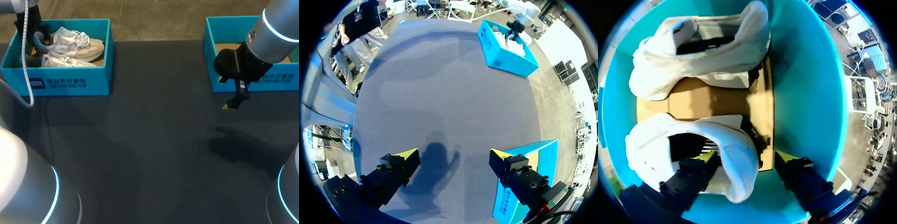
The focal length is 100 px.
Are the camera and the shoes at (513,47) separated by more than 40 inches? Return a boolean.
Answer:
False
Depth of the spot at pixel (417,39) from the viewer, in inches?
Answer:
The spot at pixel (417,39) sits about 16.7 inches away.
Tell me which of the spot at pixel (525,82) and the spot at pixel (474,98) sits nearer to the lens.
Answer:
The spot at pixel (474,98) is nearer the lens.
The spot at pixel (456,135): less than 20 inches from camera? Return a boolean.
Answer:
True
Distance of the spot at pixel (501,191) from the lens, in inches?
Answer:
The depth is 10.5 inches.
